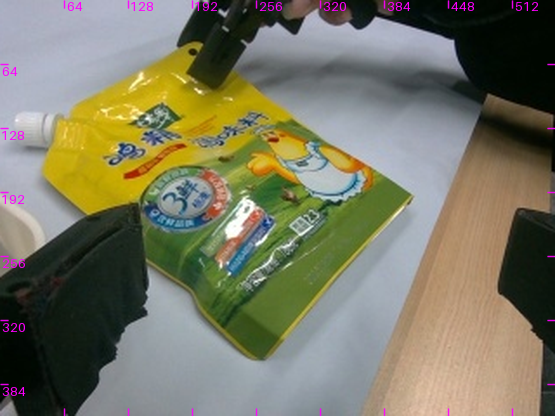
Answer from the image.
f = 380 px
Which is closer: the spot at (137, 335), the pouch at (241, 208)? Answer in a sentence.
The spot at (137, 335) is closer.

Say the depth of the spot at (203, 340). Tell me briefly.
Estimated at 15.6 centimeters.

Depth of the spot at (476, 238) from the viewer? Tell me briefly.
Around 24.8 centimeters.

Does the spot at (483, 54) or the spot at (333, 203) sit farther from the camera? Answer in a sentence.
The spot at (483, 54) lies farther out.

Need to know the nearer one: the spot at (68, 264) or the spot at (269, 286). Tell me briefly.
Going with the spot at (68, 264).

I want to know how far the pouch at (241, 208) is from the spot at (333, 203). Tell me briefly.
Approximately 4.6 centimeters.

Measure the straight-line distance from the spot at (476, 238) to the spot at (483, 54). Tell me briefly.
Best guess: 16.6 centimeters.

